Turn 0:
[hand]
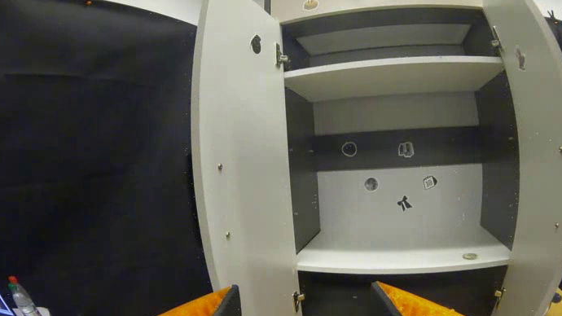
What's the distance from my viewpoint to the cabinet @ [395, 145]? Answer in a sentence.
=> The distance between the lens and the cabinet @ [395, 145] is 66.1 centimeters.
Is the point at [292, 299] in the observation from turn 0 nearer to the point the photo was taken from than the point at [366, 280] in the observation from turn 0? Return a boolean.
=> true
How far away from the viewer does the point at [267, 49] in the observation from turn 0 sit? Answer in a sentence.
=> The range from the camera to the point at [267, 49] in the observation from turn 0 is 45.0 centimeters.
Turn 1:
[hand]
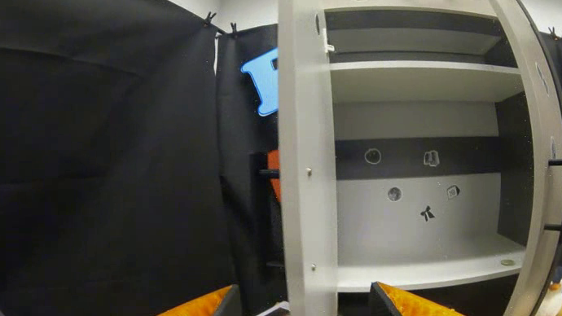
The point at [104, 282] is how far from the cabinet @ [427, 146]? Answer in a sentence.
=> The vector from the cabinet @ [427, 146] to the point at [104, 282] has a length of 102.2 centimeters.
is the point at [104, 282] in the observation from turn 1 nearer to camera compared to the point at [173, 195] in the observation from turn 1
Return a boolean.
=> true
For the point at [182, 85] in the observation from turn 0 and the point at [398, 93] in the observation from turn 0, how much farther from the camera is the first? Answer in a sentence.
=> Seen from the camera, the point at [182, 85] in the observation from turn 0 lies further off than the point at [398, 93] in the observation from turn 0 by about 36.3 centimeters.
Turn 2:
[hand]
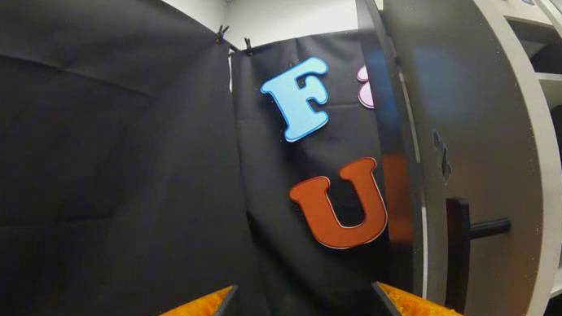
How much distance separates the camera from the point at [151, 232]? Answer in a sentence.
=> In this image, the depth of the point at [151, 232] is roughly 57.2 centimeters.
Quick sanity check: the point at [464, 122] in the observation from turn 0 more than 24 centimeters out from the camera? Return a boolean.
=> true
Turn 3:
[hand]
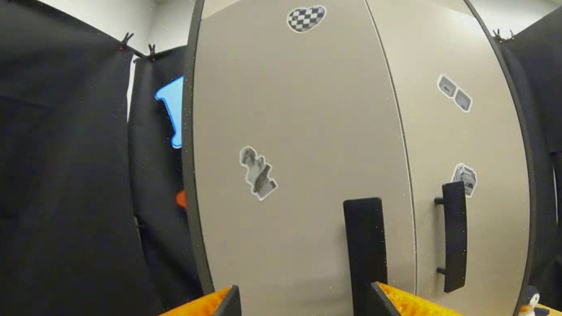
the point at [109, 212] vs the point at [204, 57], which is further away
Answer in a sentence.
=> Of the point at [109, 212] and the point at [204, 57], the more remote from the camera is the point at [109, 212].
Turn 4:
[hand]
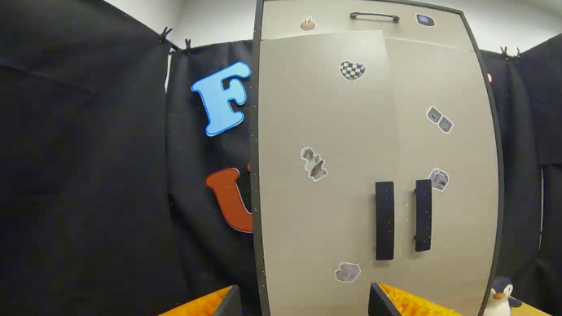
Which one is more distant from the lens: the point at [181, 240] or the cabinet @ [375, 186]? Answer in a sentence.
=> Ranking the point at [181, 240] and the cabinet @ [375, 186] by depth, the farther comes out as the point at [181, 240].
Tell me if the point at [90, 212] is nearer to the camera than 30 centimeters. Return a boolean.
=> false
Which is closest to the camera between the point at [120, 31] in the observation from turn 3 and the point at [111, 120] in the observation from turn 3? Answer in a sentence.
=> Between the point at [120, 31] in the observation from turn 3 and the point at [111, 120] in the observation from turn 3, the one that comes first in depth is the point at [111, 120] in the observation from turn 3.
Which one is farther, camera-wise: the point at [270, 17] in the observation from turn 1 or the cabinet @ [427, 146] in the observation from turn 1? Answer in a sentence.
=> Seen from the camera, of the point at [270, 17] in the observation from turn 1 and the cabinet @ [427, 146] in the observation from turn 1 the further one is the point at [270, 17] in the observation from turn 1.
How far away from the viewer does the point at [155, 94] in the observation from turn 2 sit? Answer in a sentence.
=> The distance between the lens and the point at [155, 94] in the observation from turn 2 is 65.8 centimeters.
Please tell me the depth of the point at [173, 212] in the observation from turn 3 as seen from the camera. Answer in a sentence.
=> The estimated depth of the point at [173, 212] in the observation from turn 3 from the camera is 87.8 centimeters.
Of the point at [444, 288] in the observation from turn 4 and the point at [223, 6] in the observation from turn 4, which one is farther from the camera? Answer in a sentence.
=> Of the two, the point at [223, 6] in the observation from turn 4 and the point at [444, 288] in the observation from turn 4, the farther is the point at [223, 6] in the observation from turn 4.
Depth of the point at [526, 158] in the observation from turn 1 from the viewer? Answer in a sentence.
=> The point at [526, 158] in the observation from turn 1 lies at roughly 39.9 centimeters from the camera.
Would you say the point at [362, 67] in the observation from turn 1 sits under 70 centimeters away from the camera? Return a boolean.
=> true
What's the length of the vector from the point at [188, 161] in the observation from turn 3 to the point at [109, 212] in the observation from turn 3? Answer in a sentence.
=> The point at [109, 212] in the observation from turn 3 lies at a distance from the point at [188, 161] in the observation from turn 3 of about 63.7 centimeters.
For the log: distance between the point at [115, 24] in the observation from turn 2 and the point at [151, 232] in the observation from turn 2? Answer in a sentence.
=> The segment joining the point at [115, 24] in the observation from turn 2 and the point at [151, 232] in the observation from turn 2 has a length of 63.1 centimeters.
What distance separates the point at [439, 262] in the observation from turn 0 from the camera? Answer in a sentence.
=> The point at [439, 262] in the observation from turn 0 is at a depth of 40.1 centimeters.
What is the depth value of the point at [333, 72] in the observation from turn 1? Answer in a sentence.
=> The camera sees the point at [333, 72] in the observation from turn 1 at a depth of 43.7 centimeters.
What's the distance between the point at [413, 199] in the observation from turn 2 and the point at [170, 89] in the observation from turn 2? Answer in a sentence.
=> distance from the point at [413, 199] in the observation from turn 2 to the point at [170, 89] in the observation from turn 2 is roughly 71.5 centimeters
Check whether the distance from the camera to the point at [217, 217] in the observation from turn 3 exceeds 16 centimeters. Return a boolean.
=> true
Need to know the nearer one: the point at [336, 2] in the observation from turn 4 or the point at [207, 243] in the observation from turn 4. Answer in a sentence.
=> Weighing the point at [336, 2] in the observation from turn 4 against the point at [207, 243] in the observation from turn 4 for camera distance, the nearer is the point at [336, 2] in the observation from turn 4.
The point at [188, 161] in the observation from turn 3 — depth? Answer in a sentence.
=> In camera coordinates, the point at [188, 161] in the observation from turn 3 has a depth of 31.8 centimeters.
